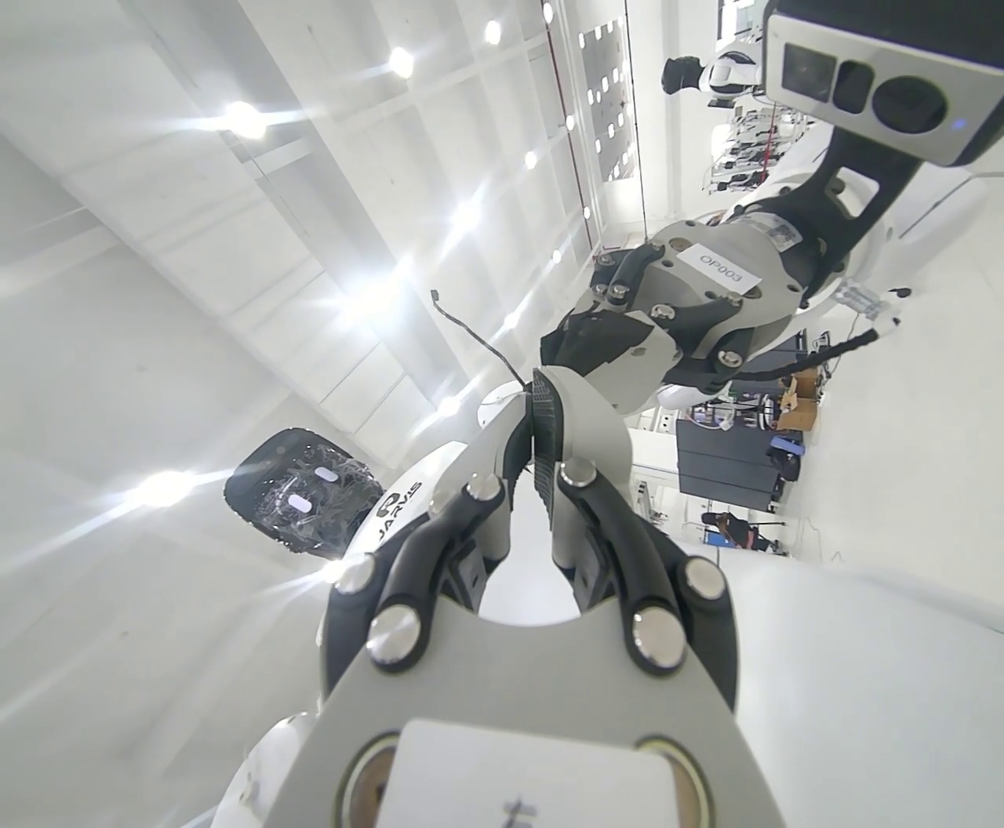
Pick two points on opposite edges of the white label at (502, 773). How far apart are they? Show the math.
Actual size ~ 3.7 cm
Edge pixels: (391, 773), (671, 773)
Apparent size = 671 - 391 = 280 px
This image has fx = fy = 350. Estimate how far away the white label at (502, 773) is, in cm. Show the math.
Depth = focal length * actual size / apparent size = 350 * 3.7 / 280 = 4.6 cm
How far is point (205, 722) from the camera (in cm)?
383.5
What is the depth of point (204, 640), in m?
3.852
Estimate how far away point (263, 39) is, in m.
3.361
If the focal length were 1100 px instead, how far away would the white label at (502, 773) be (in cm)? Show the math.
Depth = focal length * actual size / apparent size = 1100 * 3.7 / 280 = 14.5 cm
